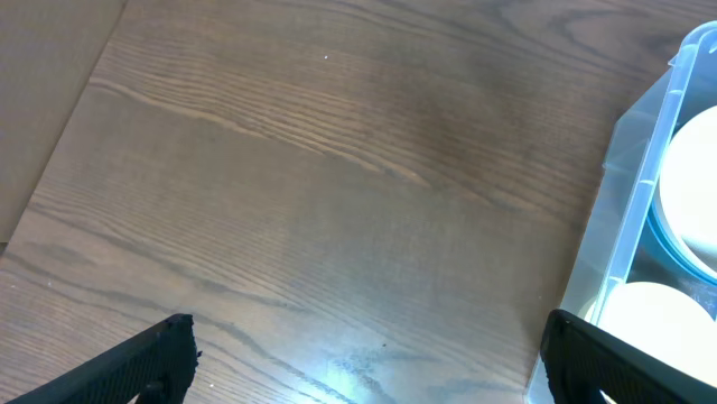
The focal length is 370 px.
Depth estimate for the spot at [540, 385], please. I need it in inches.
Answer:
14.4 in
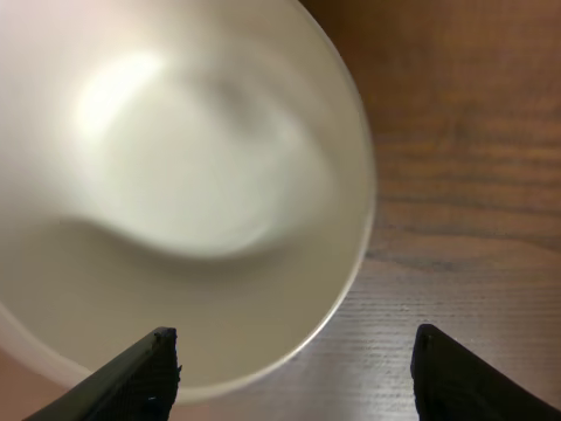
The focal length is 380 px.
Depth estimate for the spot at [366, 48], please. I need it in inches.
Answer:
7.0 in
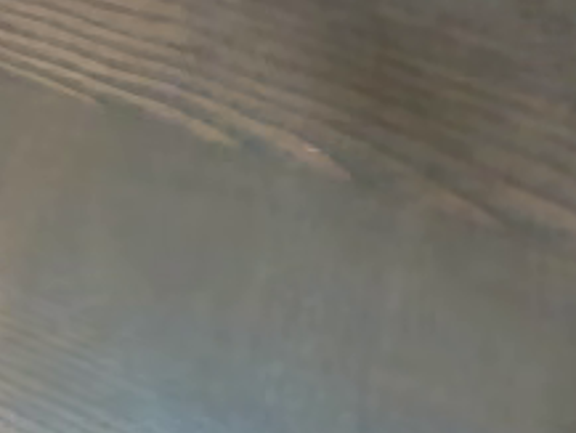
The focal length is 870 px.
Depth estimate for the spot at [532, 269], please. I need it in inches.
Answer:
17.0 in
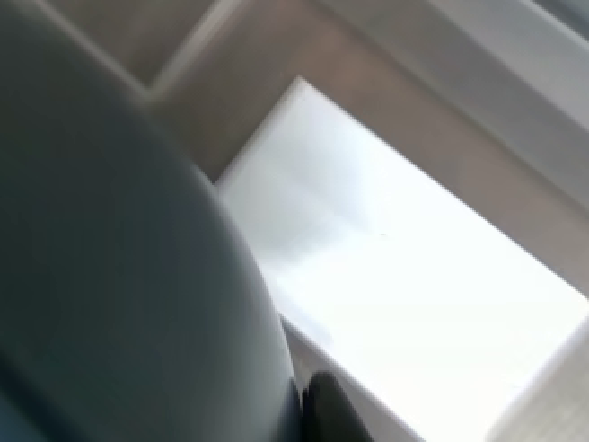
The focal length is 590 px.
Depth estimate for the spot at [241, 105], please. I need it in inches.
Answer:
8.4 in
